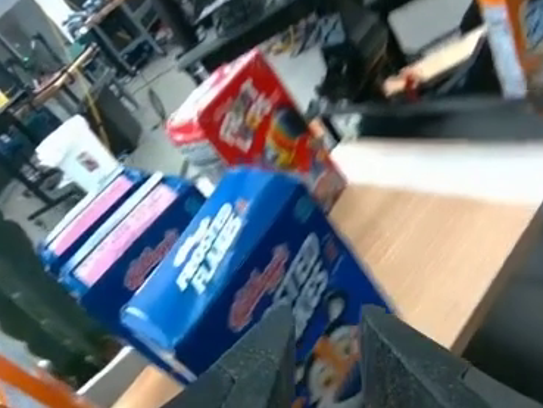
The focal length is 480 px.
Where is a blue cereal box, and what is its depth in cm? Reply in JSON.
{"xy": [100, 202], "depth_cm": 25.8}
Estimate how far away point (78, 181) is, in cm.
364.4
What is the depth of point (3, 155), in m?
3.800
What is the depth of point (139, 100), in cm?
466.2
